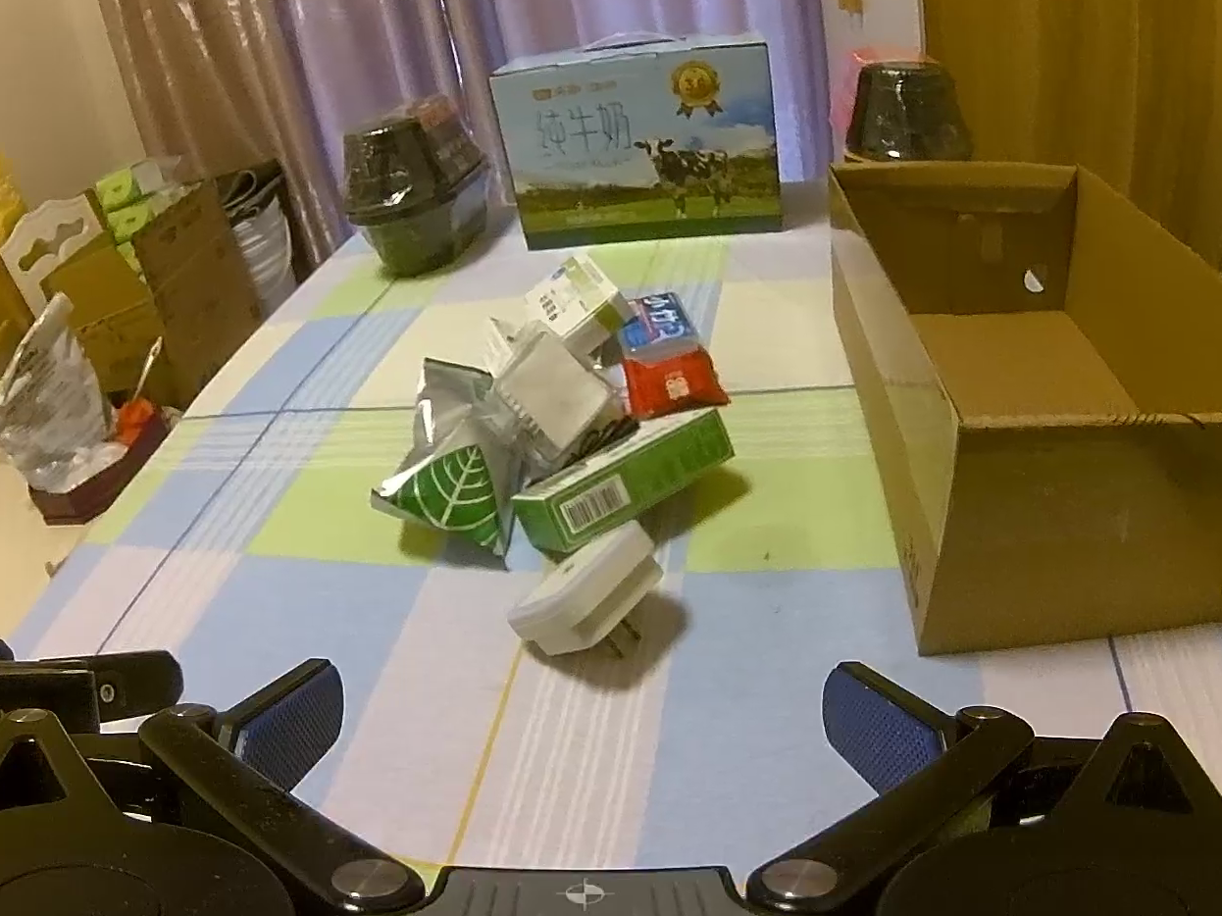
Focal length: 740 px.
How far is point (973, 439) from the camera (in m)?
0.228
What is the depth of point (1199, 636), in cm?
26.4
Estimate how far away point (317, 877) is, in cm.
5.6
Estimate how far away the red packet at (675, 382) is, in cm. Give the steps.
True size ≈ 6.1 cm
Endpoints: (628, 391), (716, 375)
Apparent size = √((716 − 628)² + (391 − 375)²) = 89 px
Distance from the camera = focal length × true size / apparent size = 740 × 6.1 / 89 = 50.7 cm
